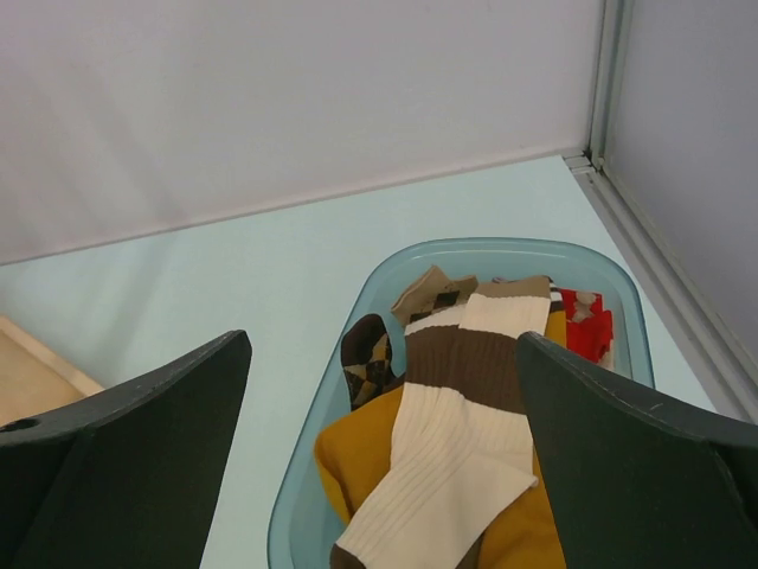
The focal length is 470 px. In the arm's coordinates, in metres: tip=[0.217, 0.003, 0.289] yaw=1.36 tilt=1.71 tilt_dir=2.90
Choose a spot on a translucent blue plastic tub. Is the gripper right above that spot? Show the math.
Translucent blue plastic tub: at (509, 245)
Spot straight below the gripper: (456, 556)
Gap right in the picture: about 0.088 m
Gap up in the picture: about 0.269 m
Picture right, in the arm's axes = (cos(yaw), sin(yaw)) = (cos(1.36), sin(1.36)) = (0.209, 0.978)
Picture up, in the arm's axes = (-sin(yaw), cos(yaw)) = (-0.978, 0.209)
Move = gap right * picture right + gap up * picture up = 0.088 * (0.209, 0.978) + 0.269 * (-0.978, 0.209) = (-0.245, 0.142) m
New position = tip + move = (0.217, 0.003) + (-0.245, 0.142) = (-0.028, 0.145) m
Distance to move = sqrt((-0.245)^2 + 0.142^2) = 0.283 m
Lined up (within 0.02 m)? 0.283 >= 0.02, so no
